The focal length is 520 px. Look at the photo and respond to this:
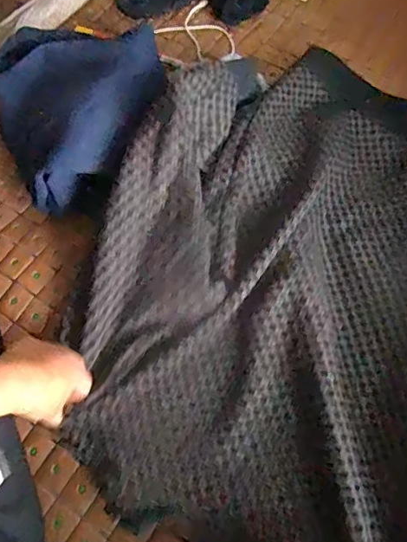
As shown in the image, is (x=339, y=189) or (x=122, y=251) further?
(x=339, y=189)

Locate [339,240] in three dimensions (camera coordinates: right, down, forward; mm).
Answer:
(165, -38, 636)

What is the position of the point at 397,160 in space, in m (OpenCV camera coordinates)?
(0.255, -0.145, 0.682)

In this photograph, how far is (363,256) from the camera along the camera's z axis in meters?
0.624

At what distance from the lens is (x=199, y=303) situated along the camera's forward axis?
0.540 meters

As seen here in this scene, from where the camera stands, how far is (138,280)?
562 mm

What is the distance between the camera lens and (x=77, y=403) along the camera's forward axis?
1.718 feet

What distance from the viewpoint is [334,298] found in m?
0.607

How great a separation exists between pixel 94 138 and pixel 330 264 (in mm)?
316

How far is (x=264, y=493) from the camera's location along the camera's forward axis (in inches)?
20.10

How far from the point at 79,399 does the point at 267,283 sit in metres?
0.237

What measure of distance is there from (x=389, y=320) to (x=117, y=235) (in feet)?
1.032

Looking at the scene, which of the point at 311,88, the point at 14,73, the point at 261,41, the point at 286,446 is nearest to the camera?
the point at 286,446

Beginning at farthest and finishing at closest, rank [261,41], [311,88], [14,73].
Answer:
[261,41]
[311,88]
[14,73]

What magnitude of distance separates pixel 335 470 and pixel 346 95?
1.624 ft

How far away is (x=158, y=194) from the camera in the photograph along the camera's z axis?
1.845ft

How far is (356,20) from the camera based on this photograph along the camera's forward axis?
837 mm

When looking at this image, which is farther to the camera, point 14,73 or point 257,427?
point 14,73

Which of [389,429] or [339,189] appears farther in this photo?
[339,189]

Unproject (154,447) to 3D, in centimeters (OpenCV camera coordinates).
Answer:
(-5.0, 17.9, 53.1)

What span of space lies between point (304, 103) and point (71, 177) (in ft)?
1.085

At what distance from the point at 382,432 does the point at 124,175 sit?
14.82 inches

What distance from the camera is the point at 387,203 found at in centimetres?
66.2
